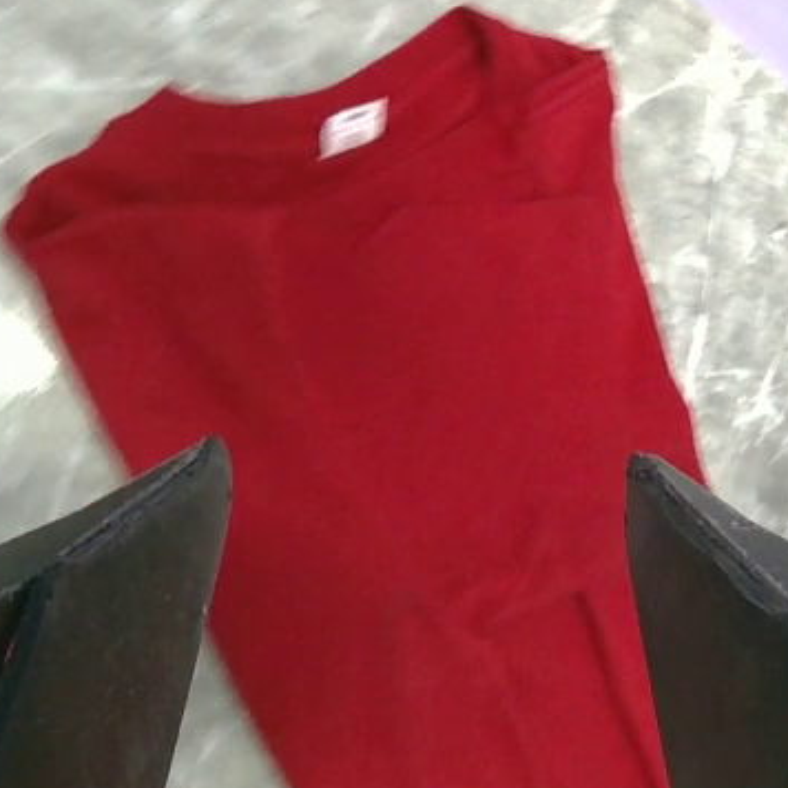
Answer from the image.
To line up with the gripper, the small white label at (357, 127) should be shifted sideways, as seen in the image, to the right.
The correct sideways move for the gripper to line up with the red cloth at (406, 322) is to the left.
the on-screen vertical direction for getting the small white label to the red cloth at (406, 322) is down
